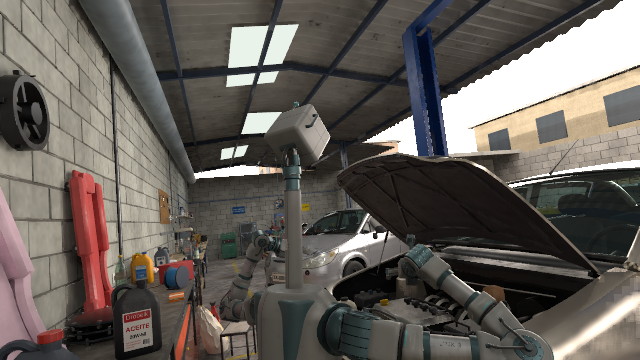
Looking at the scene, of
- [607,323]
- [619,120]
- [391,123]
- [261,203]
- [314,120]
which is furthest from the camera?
[261,203]

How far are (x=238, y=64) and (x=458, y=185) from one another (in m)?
4.16

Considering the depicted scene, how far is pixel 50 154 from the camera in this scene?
197.4 centimetres

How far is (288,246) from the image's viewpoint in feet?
3.26

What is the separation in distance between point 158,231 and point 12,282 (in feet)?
15.65

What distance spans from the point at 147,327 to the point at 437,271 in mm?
1259

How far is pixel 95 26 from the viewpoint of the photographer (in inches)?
111.56

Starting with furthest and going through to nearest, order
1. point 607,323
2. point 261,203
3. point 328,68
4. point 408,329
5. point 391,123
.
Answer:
point 261,203
point 391,123
point 328,68
point 607,323
point 408,329

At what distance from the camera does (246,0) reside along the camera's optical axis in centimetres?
349.6

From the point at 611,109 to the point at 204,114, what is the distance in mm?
11993

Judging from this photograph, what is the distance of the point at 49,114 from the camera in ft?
6.58

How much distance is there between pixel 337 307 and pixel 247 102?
6.11 metres

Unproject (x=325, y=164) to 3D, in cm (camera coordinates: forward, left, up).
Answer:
(1392.6, -22.4, 63.1)

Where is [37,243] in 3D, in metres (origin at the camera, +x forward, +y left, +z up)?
(1.759, 1.453, -0.327)

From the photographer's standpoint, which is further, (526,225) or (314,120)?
(526,225)

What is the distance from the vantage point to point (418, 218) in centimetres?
216.9

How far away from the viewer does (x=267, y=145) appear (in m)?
10.87

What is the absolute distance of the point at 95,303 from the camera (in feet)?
6.84

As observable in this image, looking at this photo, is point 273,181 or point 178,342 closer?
point 178,342

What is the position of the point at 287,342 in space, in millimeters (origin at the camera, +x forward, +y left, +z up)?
(866, 82, -411)

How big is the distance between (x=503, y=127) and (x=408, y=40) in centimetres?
1271.1

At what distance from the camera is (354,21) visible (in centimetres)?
420.6
